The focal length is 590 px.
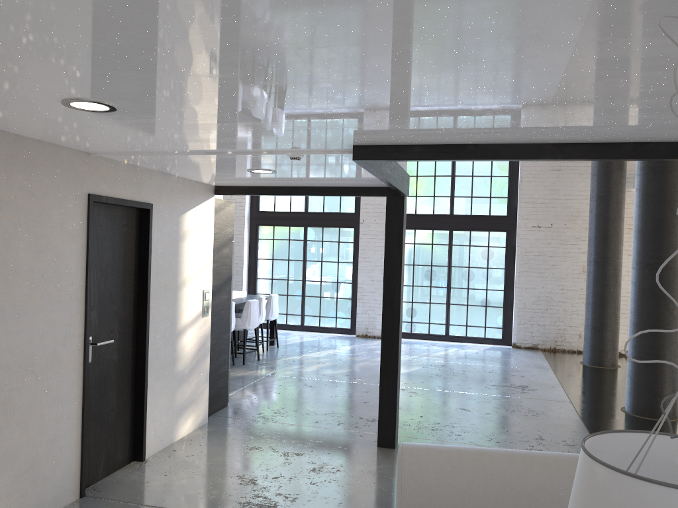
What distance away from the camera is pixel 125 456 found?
448cm

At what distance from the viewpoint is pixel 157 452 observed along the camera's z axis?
4.79 metres

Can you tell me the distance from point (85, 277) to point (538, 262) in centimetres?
889

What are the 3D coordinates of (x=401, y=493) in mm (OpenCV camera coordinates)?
(282, 1037, 2644)

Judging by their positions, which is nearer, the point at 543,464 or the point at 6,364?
the point at 543,464

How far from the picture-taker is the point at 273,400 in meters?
6.59

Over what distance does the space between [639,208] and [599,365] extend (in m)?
3.71

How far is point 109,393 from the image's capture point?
4.25 meters

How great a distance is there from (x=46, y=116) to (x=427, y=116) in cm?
178

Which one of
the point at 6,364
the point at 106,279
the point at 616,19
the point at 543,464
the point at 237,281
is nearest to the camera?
the point at 616,19

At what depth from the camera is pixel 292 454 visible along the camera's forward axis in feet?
16.0

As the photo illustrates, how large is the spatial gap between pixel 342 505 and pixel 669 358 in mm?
4323

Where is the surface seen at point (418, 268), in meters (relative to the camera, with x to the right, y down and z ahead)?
(1.59, 0.10, 11.80)

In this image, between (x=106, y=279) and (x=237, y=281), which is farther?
(x=237, y=281)

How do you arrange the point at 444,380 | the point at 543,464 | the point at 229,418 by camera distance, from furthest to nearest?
the point at 444,380 → the point at 229,418 → the point at 543,464

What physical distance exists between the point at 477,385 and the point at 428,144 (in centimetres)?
526

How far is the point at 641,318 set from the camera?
21.2ft

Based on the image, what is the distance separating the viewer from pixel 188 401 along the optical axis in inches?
208

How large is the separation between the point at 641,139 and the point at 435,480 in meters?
1.88

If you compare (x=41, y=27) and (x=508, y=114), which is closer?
(x=41, y=27)

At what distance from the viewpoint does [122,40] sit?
5.58 ft

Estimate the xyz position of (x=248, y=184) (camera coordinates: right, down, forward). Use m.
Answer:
(-0.83, -0.72, 5.37)

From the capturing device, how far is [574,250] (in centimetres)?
1078
